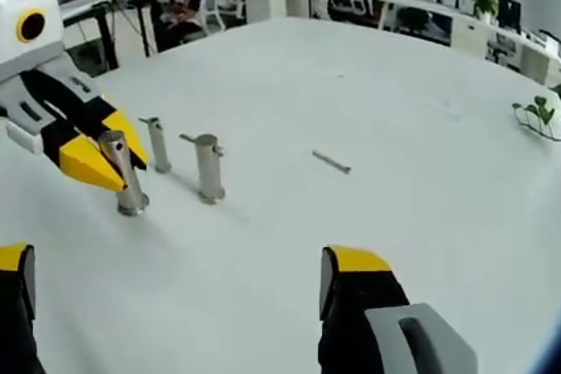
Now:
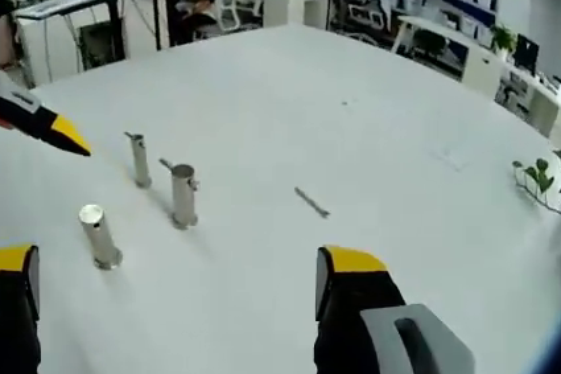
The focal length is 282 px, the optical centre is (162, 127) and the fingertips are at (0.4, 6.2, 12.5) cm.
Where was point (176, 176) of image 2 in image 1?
[199, 146]
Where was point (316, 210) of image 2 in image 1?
[336, 168]
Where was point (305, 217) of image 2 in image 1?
[327, 175]
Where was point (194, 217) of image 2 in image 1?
[221, 190]
